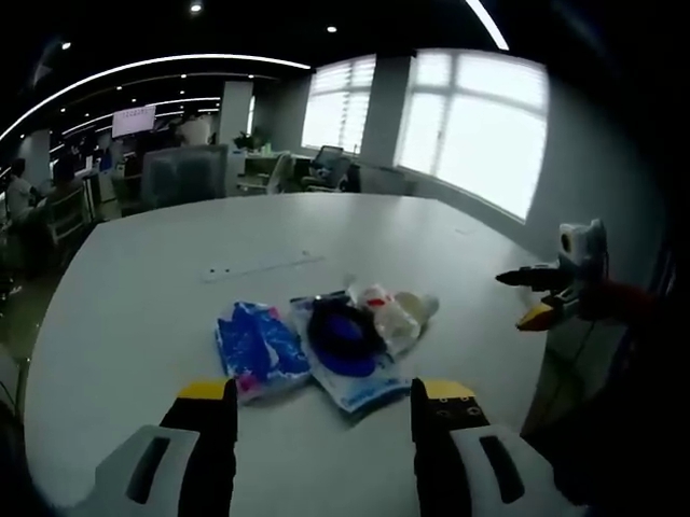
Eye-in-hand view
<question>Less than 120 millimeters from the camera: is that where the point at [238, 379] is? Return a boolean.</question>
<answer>False</answer>
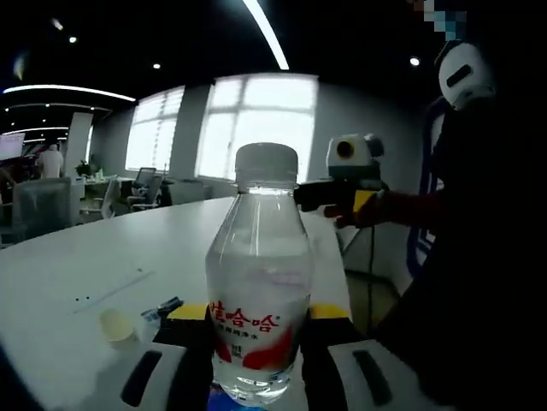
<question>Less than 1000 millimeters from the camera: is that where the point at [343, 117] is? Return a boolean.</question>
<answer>False</answer>
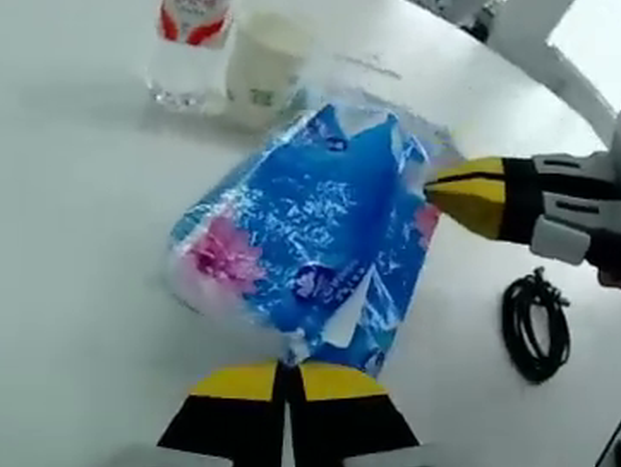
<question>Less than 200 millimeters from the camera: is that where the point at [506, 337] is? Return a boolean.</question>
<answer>False</answer>
